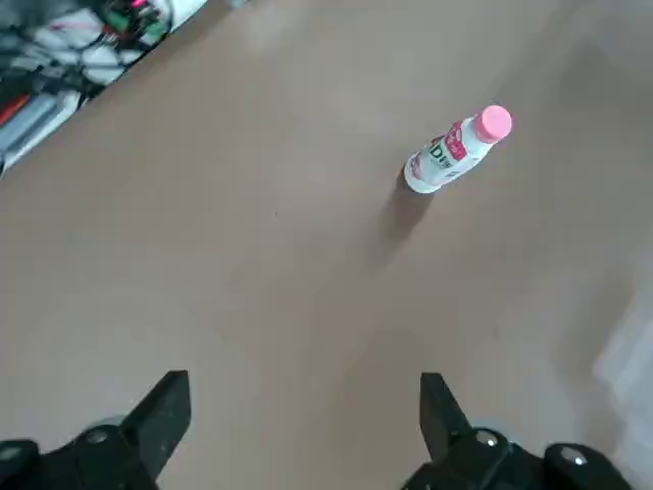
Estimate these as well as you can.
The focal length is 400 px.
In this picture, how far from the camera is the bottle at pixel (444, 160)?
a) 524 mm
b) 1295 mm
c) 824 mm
a

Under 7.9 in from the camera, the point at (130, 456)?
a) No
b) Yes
b

